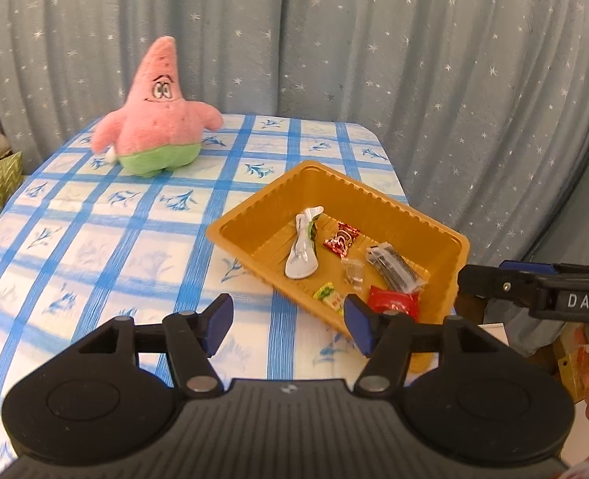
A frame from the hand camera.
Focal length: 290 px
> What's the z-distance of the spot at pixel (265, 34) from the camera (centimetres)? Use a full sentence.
The spot at pixel (265, 34) appears at a camera distance of 55.7 centimetres.
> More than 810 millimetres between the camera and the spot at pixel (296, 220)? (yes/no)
No.
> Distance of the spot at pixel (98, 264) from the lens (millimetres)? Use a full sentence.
The estimated depth of the spot at pixel (98, 264) from the camera is 341 millimetres.
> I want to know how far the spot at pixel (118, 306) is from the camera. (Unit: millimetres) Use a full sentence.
From the lens, the spot at pixel (118, 306) is about 305 millimetres away.
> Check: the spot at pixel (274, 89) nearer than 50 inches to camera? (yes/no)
Yes.
